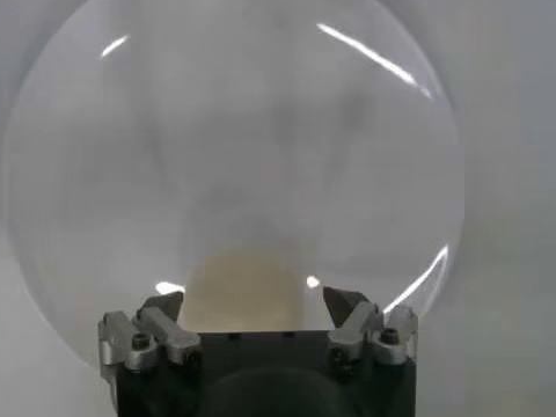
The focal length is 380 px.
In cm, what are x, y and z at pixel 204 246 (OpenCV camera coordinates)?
(-5.5, 2.8, 28.0)

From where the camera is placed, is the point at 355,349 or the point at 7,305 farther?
the point at 7,305

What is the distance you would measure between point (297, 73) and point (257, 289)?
16.2 cm

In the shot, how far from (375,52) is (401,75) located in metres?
0.025

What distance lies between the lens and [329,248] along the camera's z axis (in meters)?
0.290

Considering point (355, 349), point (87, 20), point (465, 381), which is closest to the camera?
point (355, 349)

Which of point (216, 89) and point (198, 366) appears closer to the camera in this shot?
point (198, 366)

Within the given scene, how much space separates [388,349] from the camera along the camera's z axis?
5.86 inches

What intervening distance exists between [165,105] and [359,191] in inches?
6.21

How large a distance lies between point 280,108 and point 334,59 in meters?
0.053

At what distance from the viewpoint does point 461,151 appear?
29.4 centimetres

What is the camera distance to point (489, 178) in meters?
0.310

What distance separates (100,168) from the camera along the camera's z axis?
26.8 cm

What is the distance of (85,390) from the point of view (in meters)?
0.268

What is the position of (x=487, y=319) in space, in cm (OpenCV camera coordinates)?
(16.1, 8.6, 30.6)

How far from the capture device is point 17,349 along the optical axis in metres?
0.264

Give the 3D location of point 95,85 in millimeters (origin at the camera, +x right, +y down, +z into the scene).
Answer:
(-130, -88, 262)

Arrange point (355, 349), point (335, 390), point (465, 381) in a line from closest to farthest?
point (335, 390)
point (355, 349)
point (465, 381)

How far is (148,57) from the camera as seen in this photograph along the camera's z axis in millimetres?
269

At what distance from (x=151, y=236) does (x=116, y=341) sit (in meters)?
0.135

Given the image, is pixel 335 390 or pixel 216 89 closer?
pixel 335 390

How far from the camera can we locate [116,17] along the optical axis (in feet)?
0.848

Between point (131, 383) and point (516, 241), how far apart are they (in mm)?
300
